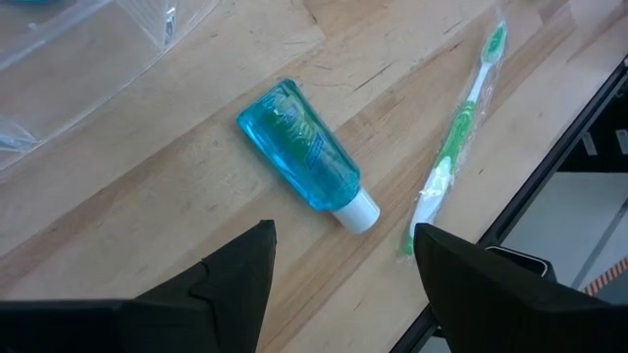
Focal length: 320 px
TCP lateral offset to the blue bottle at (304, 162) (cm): left by 1.6
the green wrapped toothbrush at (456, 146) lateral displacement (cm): right by 8.6
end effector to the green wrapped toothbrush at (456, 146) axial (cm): 11.7
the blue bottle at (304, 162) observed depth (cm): 16.0
